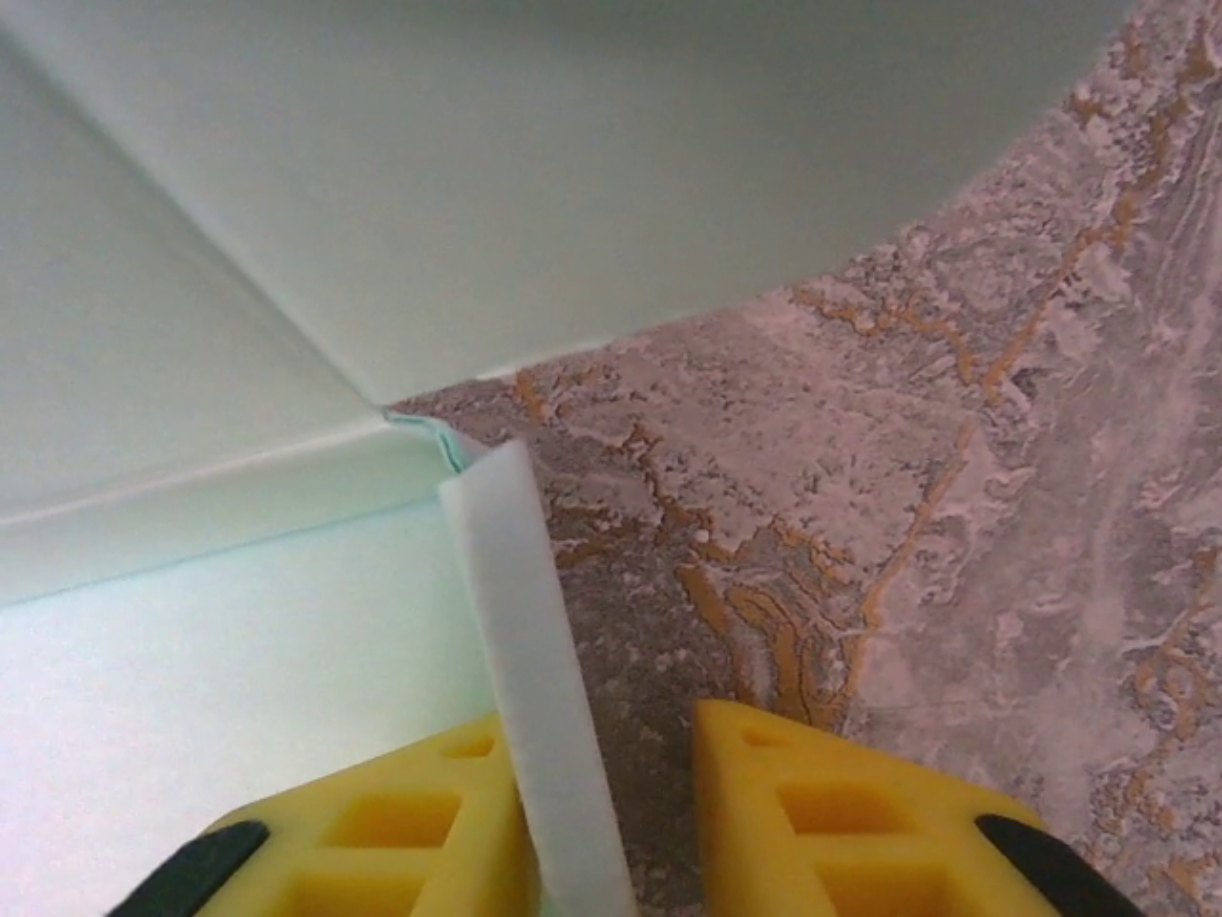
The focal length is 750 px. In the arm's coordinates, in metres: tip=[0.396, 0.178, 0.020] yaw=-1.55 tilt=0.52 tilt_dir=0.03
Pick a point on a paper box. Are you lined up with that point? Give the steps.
Paper box: pixel (193, 505)
Spot straight below the gripper: (621, 741)
Gap right in the image: about -0.055 m
Gap up in the image: about 0.031 m
Image right, in the arm's axes = (cos(yaw), sin(yaw)) = (cos(-1.55), sin(-1.55)) = (0.021, -1.000)
Image up, in the arm's axes = (-sin(yaw), cos(yaw)) = (1.000, 0.021)
Move = gap right * image right + gap up * image up = -0.055 * (0.021, -1.000) + 0.031 * (1.000, 0.021) = (0.030, 0.056) m
Target = tip + move = (0.396, 0.178) + (0.030, 0.056) = (0.426, 0.234) m
Distance to move = sqrt(0.030^2 + 0.056^2) = 0.064 m
Lined up (within 0.02 m)? 0.064 >= 0.02, so no
